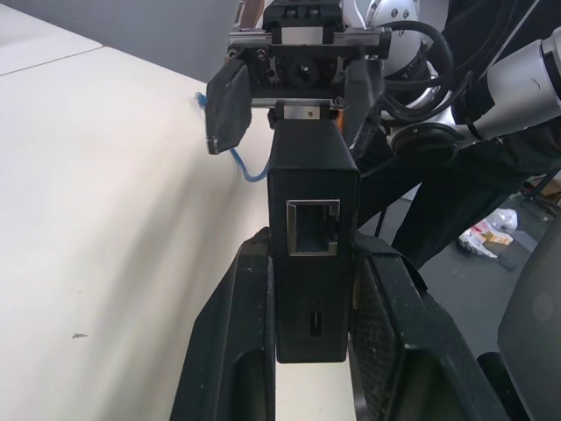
Pixel x=212, y=227 has a depth from the camera of 32.2 centimeters.
Pixel x=293, y=105 is at a depth of 18.2 centimeters.
Relative to the camera, pixel x=372, y=110 sits at a depth of 13.8 centimeters.
From where the picture was taken, pixel x=360, y=311 is about 7.6 centimeters away.
Seen from the camera, pixel x=60, y=66 lies at a depth of 46.9 centimeters.
Pixel x=80, y=396 lies at roughly 17.7 centimeters from the camera.
